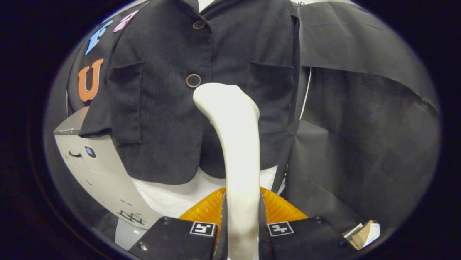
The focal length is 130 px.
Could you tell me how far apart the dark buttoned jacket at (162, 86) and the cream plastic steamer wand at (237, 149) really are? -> 16.1 cm
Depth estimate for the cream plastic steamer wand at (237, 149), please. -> 11.8 cm
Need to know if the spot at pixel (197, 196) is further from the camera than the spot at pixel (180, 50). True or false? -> true
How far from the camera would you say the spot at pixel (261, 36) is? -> 18.2 cm
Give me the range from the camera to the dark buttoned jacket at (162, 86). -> 17.9 cm
